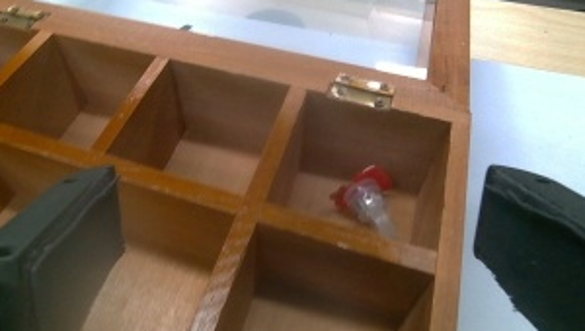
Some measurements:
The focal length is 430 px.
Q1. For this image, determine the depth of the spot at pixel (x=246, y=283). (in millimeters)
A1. It's 148 millimeters away.

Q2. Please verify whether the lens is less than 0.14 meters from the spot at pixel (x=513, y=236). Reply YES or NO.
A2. YES

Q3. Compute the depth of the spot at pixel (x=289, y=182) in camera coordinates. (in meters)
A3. Maybe 0.186 meters.

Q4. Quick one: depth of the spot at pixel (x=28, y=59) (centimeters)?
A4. About 18.2 centimeters from the camera.

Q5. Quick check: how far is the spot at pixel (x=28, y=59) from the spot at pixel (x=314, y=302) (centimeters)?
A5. Estimated: 16.5 centimeters.

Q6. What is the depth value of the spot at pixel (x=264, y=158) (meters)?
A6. Roughly 0.153 meters.

